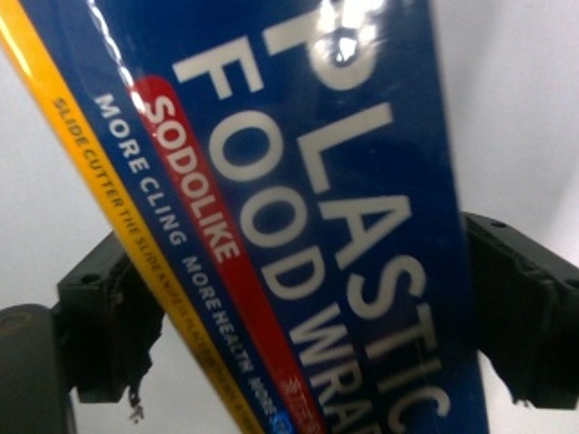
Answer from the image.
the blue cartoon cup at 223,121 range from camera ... Not found.
box position in the image ... 294,181
